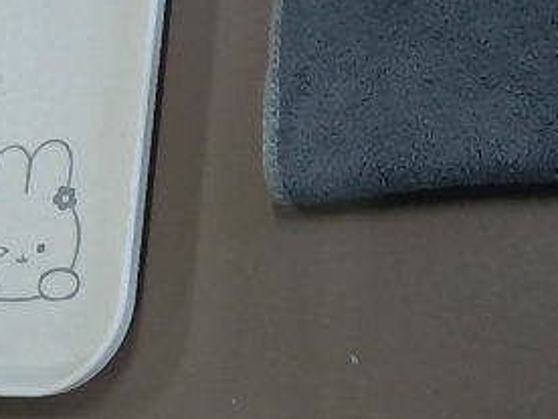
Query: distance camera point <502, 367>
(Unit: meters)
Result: 0.276
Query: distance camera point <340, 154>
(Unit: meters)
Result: 0.307
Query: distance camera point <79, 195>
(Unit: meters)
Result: 0.365
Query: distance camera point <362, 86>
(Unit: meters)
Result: 0.314
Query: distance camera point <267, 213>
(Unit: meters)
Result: 0.328
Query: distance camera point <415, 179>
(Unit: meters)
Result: 0.295
